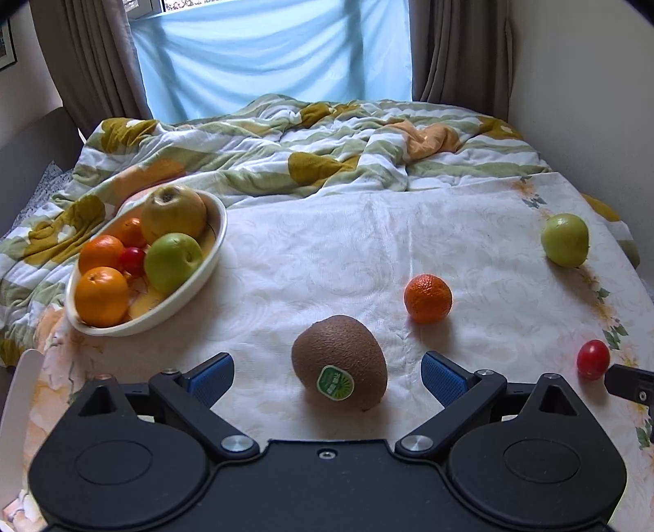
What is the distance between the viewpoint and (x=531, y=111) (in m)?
0.842

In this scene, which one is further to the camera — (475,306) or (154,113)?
(154,113)

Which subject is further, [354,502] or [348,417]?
[348,417]

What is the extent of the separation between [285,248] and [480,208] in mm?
216

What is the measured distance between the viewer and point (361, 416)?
17.9 centimetres

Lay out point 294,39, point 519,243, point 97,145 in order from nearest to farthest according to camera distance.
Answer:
point 519,243 → point 97,145 → point 294,39

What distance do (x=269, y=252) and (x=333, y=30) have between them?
52.56 inches

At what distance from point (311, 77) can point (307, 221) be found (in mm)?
1270

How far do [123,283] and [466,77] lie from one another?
145.6 centimetres

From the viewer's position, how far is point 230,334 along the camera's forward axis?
227mm

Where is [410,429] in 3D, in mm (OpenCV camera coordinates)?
(52, 88, 169)

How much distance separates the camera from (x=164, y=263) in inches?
8.62

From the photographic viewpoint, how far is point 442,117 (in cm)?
91.8

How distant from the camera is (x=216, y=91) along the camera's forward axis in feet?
3.924

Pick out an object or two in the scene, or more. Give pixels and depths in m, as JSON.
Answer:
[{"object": "mandarin", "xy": [428, 299], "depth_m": 0.202}, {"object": "bowl", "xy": [196, 282], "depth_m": 0.227}, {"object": "kiwi", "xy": [339, 362], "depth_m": 0.162}, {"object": "white cloth", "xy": [327, 246], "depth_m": 0.280}]

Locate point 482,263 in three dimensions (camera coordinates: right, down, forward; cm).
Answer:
(14.1, -2.0, 25.0)

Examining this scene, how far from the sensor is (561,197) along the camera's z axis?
299mm

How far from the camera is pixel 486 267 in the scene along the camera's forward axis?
0.247 meters
